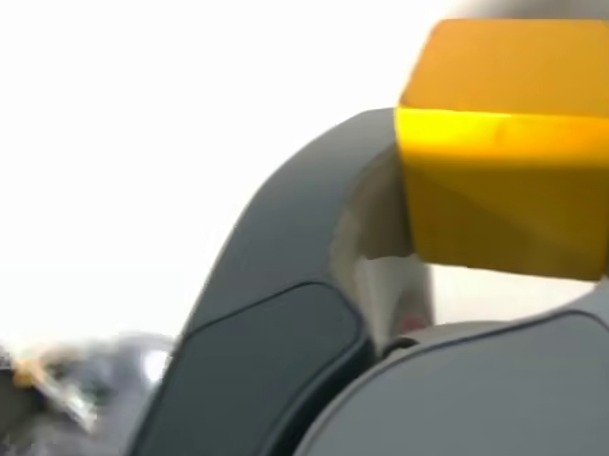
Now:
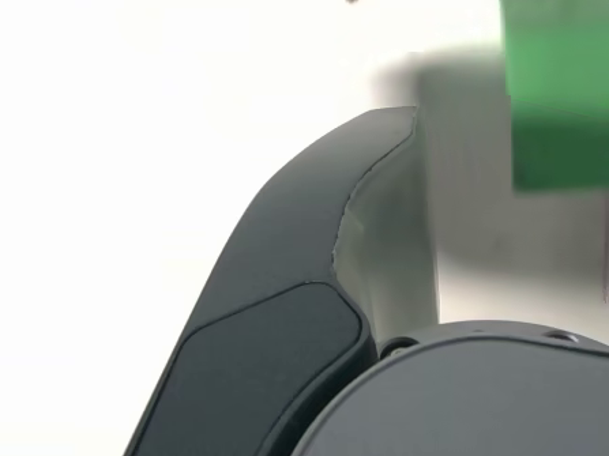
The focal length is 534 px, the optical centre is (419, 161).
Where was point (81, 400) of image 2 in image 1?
[226, 108]
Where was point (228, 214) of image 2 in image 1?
out of view
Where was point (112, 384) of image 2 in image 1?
[260, 82]
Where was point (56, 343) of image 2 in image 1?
[206, 25]
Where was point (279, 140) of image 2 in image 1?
out of view
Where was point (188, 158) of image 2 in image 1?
out of view
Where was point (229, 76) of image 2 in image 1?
out of view
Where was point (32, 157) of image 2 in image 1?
out of view
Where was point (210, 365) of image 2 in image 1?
on the gripper
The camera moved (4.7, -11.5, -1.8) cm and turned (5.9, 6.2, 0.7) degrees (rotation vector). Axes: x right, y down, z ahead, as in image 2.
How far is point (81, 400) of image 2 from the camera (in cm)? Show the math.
Same point in image 1: (226, 108)
Lens distortion: small
Without the rotation = (226, 108) rotated by (-5.9, -6.2, -0.7) degrees = (158, 165)
Shift in y = 165 - 400 = -235 px
Pixels from centre = 165 - 161 = 4 px
Depth = (focal length * move down - pixels from centre * move ahead) / shift = (534 * (-11.5) - 4 * (-1.8)) / (-235) = (-6141 - (-7.2)) / (-235) = -6133.8 / (-235) = 26.1 cm
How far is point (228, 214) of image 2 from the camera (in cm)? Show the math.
Same point in image 1: out of view, so can't triangulate
Depth by eye ≈ 18.7 cm
